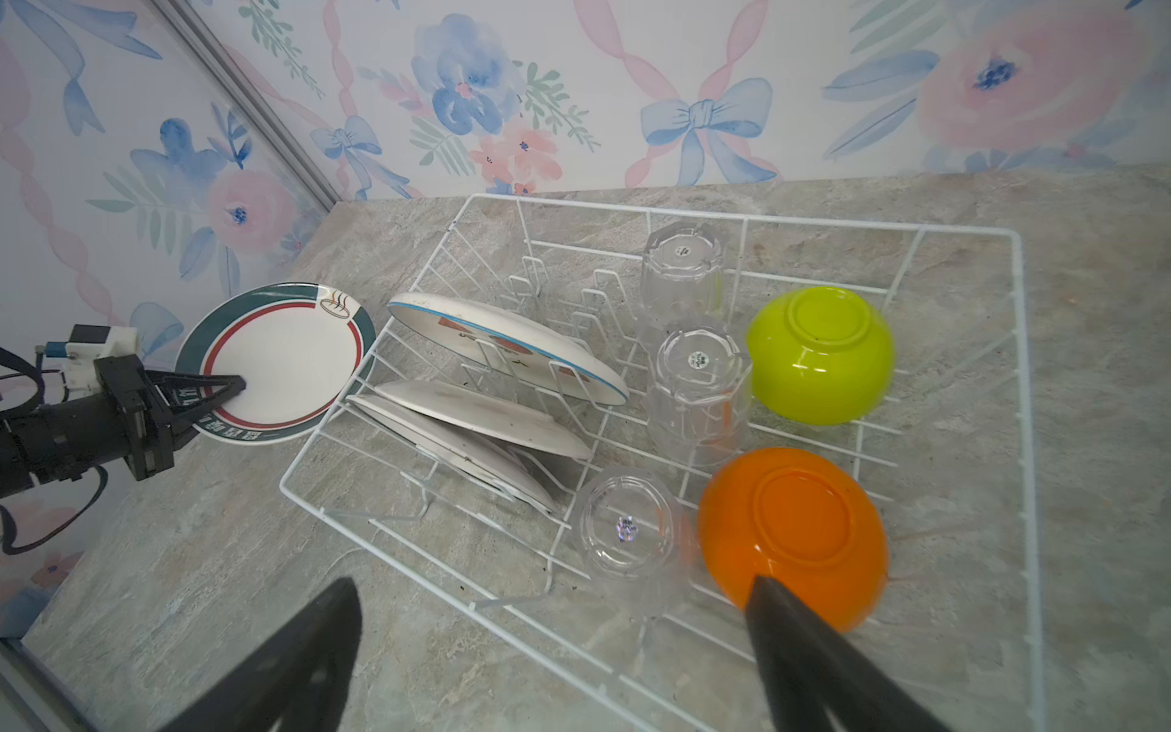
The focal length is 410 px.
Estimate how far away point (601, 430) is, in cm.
39.3
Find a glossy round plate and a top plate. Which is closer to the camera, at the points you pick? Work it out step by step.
Glossy round plate: at (506, 420), depth ≈ 26.7 cm
Top plate: at (290, 333), depth ≈ 50.1 cm
Depths: 26.7 < 50.1
Answer: glossy round plate
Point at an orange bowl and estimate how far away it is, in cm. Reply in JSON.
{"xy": [790, 522], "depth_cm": 24.6}
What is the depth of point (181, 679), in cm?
39.4
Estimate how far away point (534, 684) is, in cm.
31.2
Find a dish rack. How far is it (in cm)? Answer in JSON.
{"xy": [937, 453], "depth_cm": 31.0}
